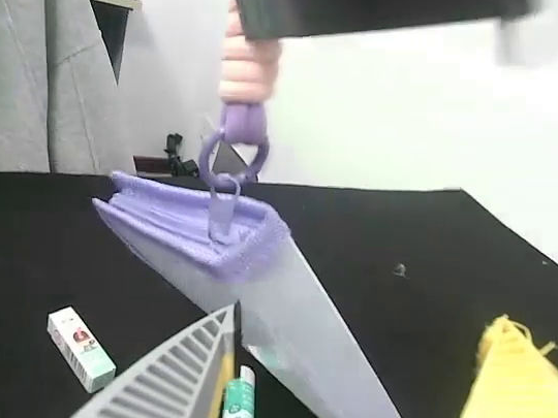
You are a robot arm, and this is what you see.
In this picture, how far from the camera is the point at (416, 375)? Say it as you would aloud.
thirty-nine centimetres
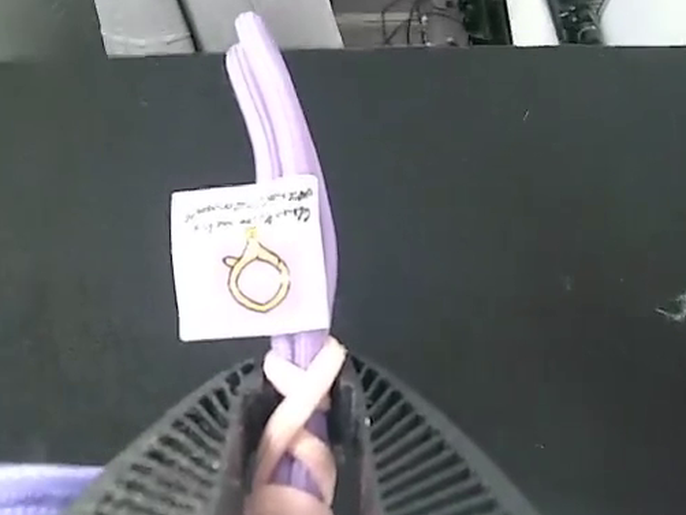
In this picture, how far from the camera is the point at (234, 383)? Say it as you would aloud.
thirteen centimetres
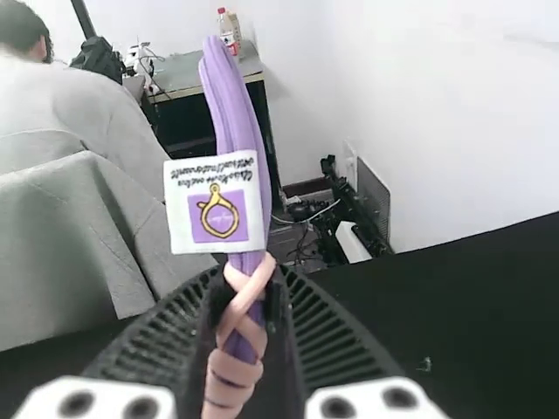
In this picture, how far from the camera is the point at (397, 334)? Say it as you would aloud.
forty-six centimetres
